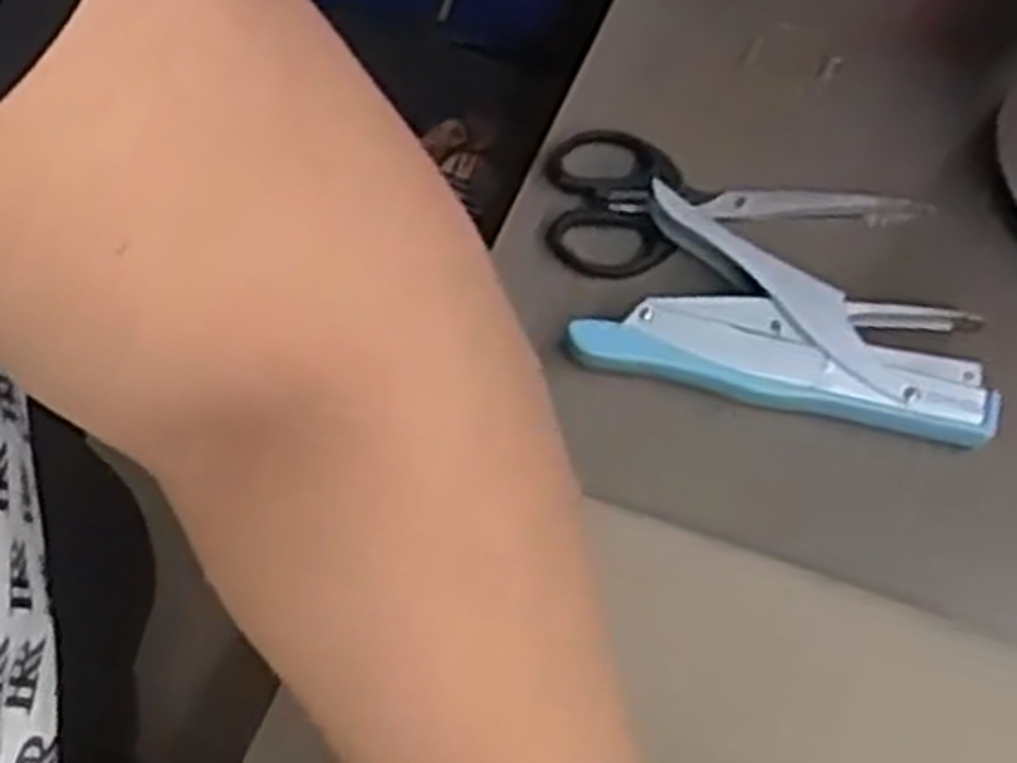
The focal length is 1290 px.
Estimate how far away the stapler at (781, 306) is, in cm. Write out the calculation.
Opposite edges: (566, 327), (999, 412)
Real span ≈ 16.8 cm
Apparent span = √((999 − 566)² + (412 − 327)²) = 441 px
Distance = focal length × real span ÷ apparent span = 1290 × 16.8 ÷ 441 = 49.1 cm
